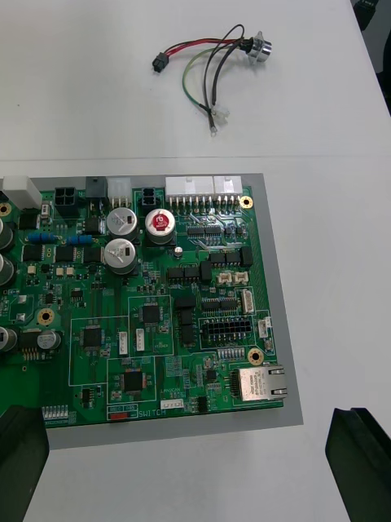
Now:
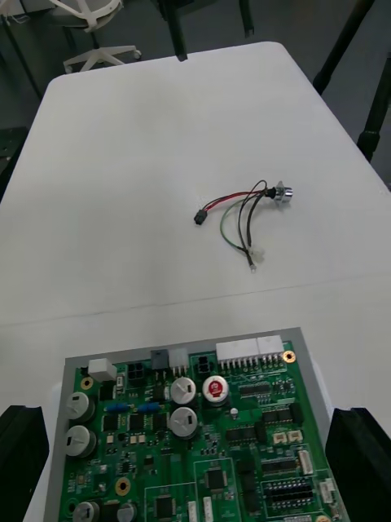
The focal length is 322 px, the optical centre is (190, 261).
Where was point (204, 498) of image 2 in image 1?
[137, 330]
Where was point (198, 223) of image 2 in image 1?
[156, 69]
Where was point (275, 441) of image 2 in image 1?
[220, 281]
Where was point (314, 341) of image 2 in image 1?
hidden
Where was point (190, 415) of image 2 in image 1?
[128, 247]
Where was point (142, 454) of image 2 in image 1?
[70, 287]
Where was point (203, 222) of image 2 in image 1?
[162, 70]
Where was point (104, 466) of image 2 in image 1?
[24, 297]
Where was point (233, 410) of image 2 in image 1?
[177, 249]
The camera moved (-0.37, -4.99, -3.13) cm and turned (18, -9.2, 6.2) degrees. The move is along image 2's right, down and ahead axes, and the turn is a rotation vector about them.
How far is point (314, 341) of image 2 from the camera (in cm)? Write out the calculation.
In image 1: hidden, so can't triangulate
Estimated depth ≈ 39.0 cm
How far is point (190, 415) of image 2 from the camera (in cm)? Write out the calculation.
In image 1: (128, 247)
Lens distortion: small
Corrected for the turn = (128, 247) rotated by (-18, 9.2, -6.2) degrees = (184, 354)
Disparity in y = 354 − 415 = -61 px
Pixels from centre = 354 − 261 = 93 px
Depth = (focal length × move down − pixels from centre × move ahead) ÷ disparity = (322 × (-4.99) − 93 × (-3.13)) ÷ (-61) = (-1606.78 − (-291.09)) ÷ (-61) = -1315.69 ÷ (-61) = 21.6 cm
